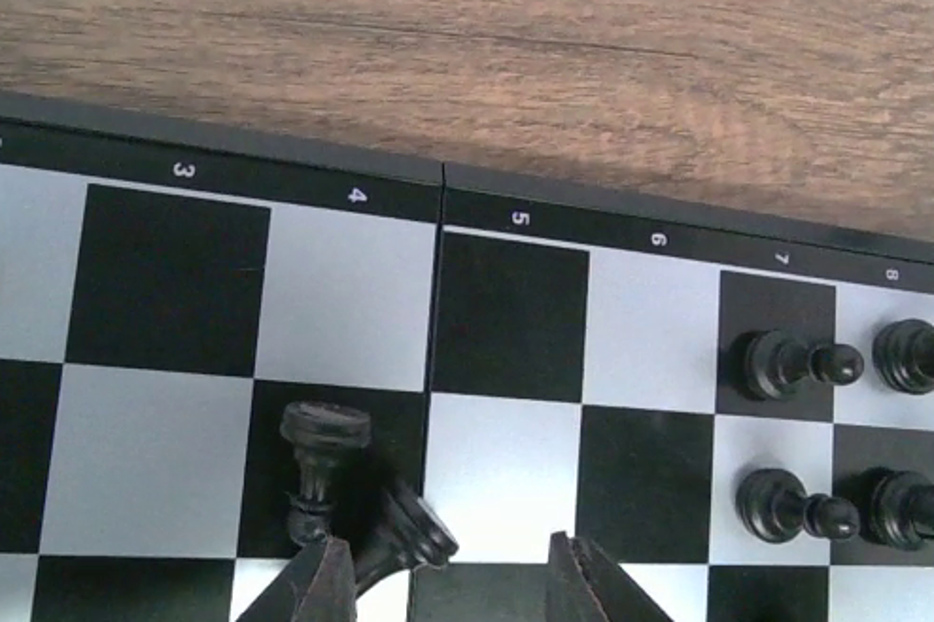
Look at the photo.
Q1. What is the length of the black pawn seen at <774, 505> at its widest or tallest, whichever is longer? Reply in plain English.
A1. Approximately 0.9 inches.

Q2. Quick check: width of the black pawn seen at <774, 505>? Reply in plain English.
A2. Close to 0.5 inches.

Q3. Tell me the distance from the viewpoint to the board. Reply in plain English.
A3. I'd say 5.2 inches.

